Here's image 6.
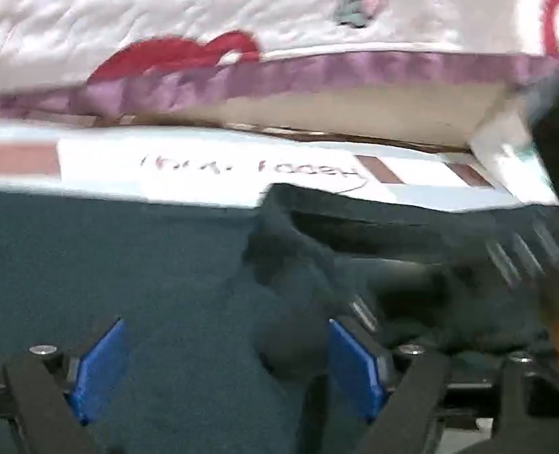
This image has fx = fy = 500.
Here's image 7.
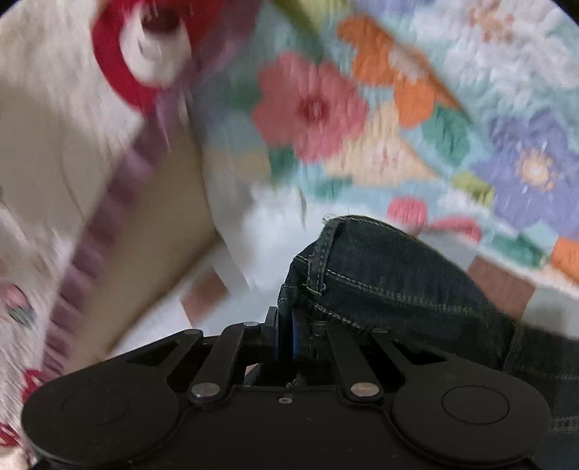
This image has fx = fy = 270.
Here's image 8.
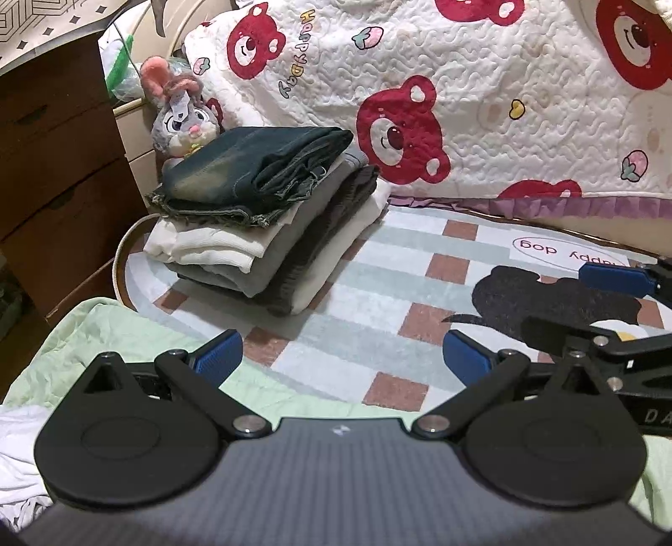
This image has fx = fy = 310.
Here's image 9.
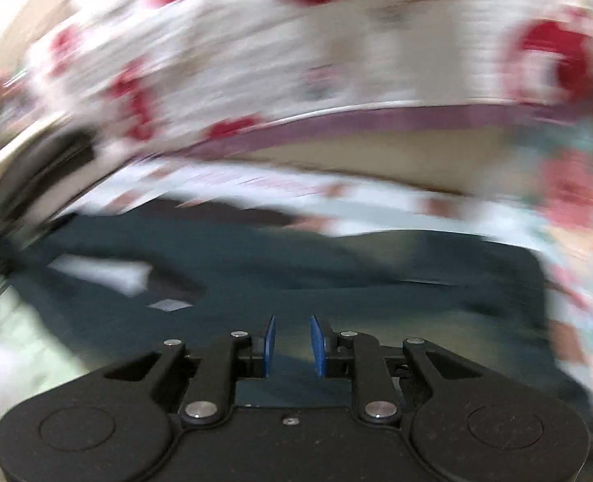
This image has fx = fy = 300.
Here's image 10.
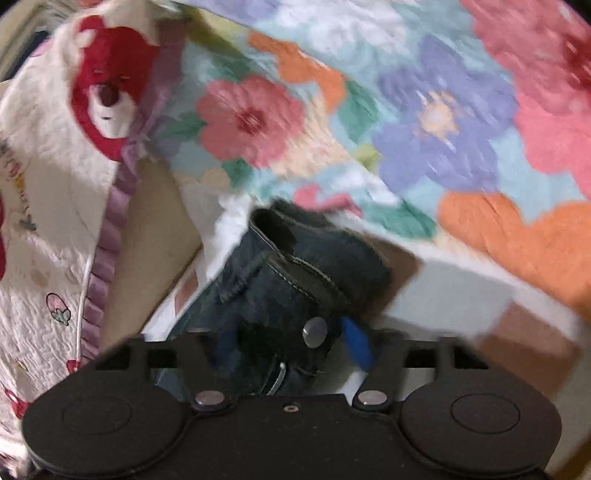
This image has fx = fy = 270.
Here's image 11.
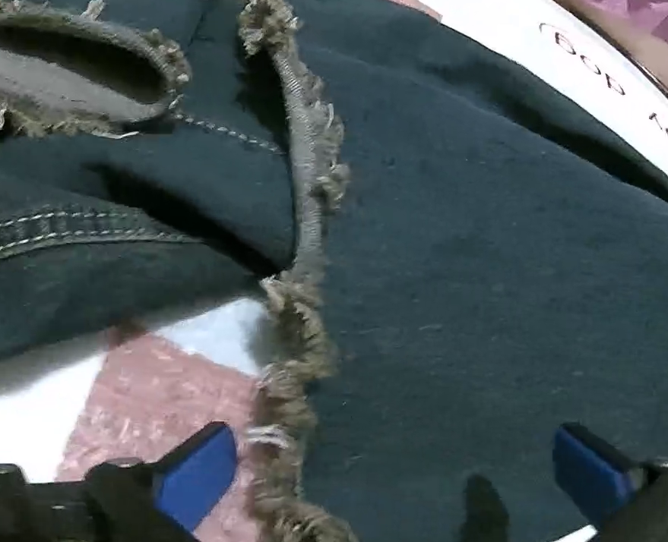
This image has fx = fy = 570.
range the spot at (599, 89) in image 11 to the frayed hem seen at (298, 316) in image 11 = 0.345 m
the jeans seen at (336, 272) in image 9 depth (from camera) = 0.338 m
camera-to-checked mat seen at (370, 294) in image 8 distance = 0.487 m
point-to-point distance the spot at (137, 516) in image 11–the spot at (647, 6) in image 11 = 0.541 m
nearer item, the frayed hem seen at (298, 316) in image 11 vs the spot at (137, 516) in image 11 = the spot at (137, 516) in image 11
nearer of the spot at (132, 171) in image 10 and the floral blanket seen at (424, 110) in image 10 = the floral blanket seen at (424, 110) in image 10
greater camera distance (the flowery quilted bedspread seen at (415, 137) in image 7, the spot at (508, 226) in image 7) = the flowery quilted bedspread seen at (415, 137) in image 7
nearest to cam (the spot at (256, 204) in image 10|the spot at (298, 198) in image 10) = the spot at (298, 198) in image 10
